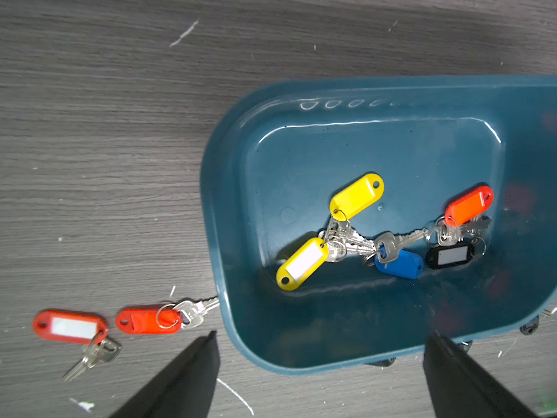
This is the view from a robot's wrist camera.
### Asked to hand over the right-hand one of the two as seen in the picture, which would you give, the red-tag key at [475, 202] or the yellow-tagged key at [362, 193]?
The red-tag key.

### If a tracker's offset is estimated x minus true x (rightward positive), and it put the estimate on the yellow-tagged key at [362, 193] when the truth was the red-tag key at [475, 202], is the offset negative or positive?
Negative.

### If this photo were rotated a quarter turn anticlockwise, which part would the blue-tag key at [406, 268] end up in, bottom or top?
Top.

### If the photo is revealed on screen with an upward wipe, which of the blue-tag key at [406, 268] or the yellow-tagged key at [362, 193] shows up first?
The blue-tag key.

